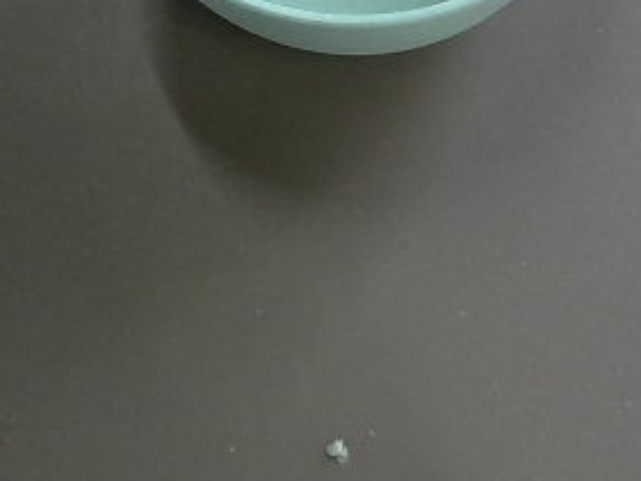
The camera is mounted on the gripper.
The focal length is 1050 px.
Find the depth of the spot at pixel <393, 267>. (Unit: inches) 11.2 inches
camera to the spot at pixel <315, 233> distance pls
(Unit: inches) 11.3 inches
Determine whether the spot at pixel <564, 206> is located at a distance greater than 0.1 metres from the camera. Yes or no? yes
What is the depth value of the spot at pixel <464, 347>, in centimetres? 27.7 centimetres
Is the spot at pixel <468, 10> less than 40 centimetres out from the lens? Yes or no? yes
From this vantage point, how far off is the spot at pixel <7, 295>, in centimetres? 28.6 centimetres
